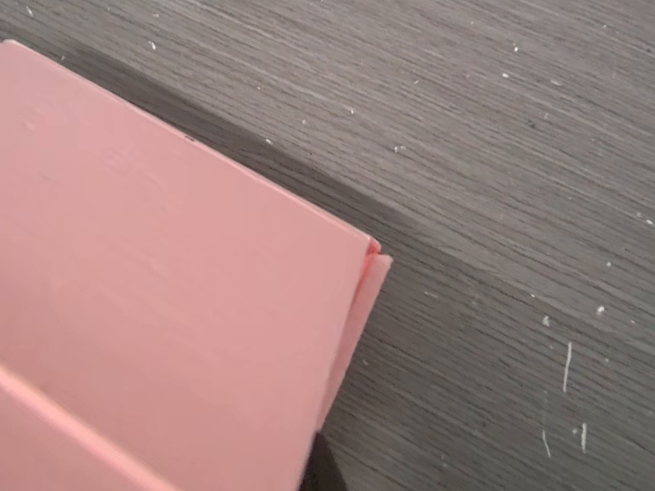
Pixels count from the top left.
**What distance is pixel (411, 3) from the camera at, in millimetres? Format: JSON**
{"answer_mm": 212}

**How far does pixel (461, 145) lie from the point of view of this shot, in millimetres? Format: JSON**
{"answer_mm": 201}

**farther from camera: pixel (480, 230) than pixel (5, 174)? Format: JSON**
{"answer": true}

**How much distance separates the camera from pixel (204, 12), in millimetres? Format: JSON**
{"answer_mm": 199}

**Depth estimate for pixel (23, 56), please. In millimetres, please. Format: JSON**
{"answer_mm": 145}

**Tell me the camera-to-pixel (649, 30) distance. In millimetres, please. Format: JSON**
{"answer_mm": 222}

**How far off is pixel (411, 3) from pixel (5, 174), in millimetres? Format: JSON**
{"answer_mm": 185}

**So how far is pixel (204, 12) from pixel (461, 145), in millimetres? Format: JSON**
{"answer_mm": 127}

